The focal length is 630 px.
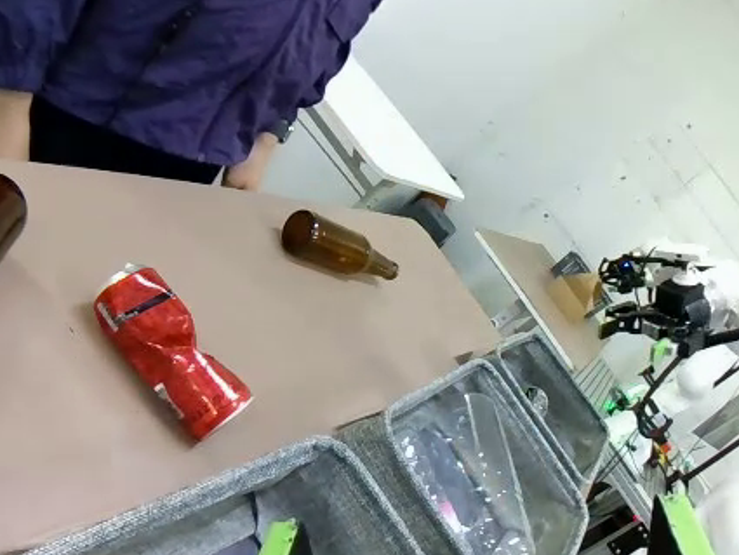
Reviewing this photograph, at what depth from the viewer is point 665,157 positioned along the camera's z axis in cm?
350.3

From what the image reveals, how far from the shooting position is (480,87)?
3.64m

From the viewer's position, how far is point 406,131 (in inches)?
72.51

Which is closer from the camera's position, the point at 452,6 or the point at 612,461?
the point at 612,461

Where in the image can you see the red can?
(167,354)

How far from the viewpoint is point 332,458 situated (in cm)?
39.6

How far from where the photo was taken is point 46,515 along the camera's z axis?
29.6cm

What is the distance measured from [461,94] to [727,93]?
164.5cm

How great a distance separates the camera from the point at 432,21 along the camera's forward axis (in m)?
2.98

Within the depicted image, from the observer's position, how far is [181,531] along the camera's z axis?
0.34 meters

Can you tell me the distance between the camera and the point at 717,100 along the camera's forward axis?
3.34m

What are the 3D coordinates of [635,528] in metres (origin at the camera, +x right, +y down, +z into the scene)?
(0.939, 0.865, 1.946)

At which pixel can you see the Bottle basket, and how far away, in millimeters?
(183, 545), 344 millimeters

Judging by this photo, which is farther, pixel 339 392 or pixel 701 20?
pixel 701 20

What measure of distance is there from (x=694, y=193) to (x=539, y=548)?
133.72 inches

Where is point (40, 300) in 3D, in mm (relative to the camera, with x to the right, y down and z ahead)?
(-227, 10, 395)

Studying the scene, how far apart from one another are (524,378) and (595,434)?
0.16 metres

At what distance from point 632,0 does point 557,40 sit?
0.57m

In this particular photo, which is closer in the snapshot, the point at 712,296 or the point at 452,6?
the point at 712,296
